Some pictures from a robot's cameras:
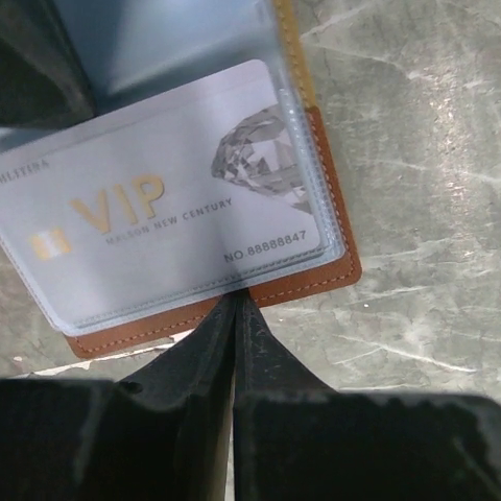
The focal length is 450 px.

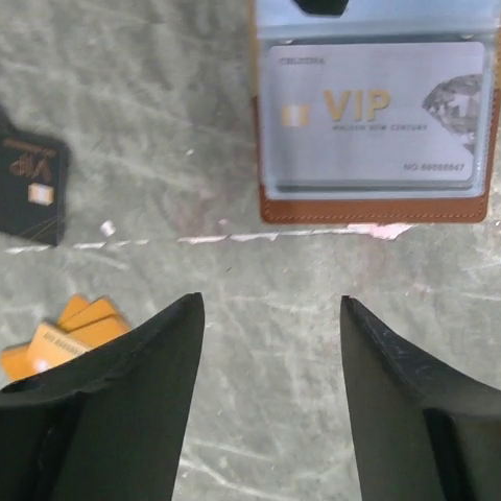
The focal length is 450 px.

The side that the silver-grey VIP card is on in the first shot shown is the left.
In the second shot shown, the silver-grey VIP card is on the right.
